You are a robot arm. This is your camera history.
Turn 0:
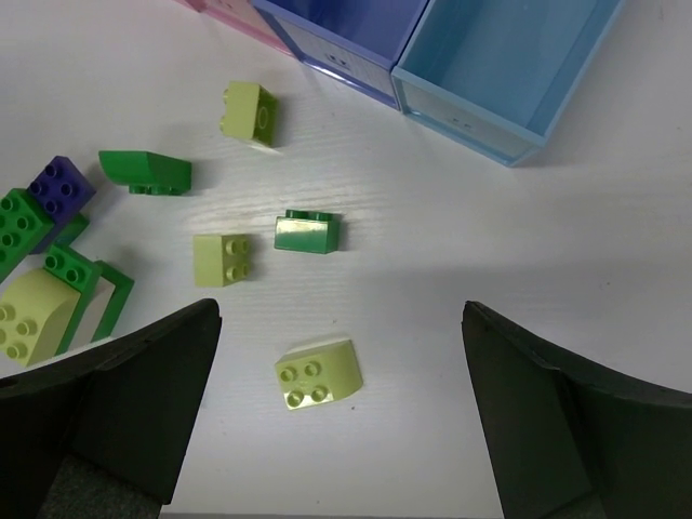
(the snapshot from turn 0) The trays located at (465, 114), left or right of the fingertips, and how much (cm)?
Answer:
right 5.5 cm
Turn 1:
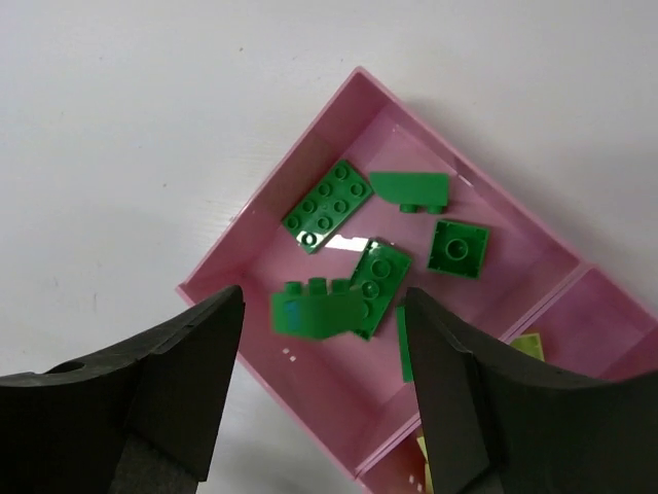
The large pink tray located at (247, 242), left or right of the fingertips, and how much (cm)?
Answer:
left 5.5 cm
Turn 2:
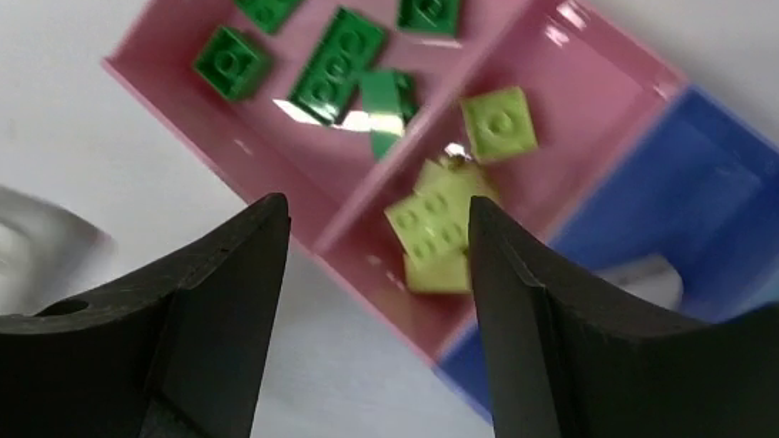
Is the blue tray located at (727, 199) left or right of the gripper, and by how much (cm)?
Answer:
right 17.4 cm
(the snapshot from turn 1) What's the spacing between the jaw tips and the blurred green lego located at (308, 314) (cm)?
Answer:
3.5 cm
